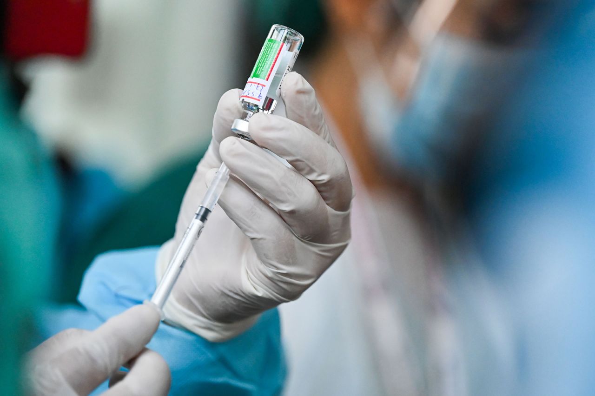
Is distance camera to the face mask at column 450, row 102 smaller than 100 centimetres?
yep
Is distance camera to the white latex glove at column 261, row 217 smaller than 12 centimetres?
nope
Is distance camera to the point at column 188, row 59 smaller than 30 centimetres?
nope
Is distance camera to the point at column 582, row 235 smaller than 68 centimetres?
yep
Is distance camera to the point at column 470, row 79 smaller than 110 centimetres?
yep
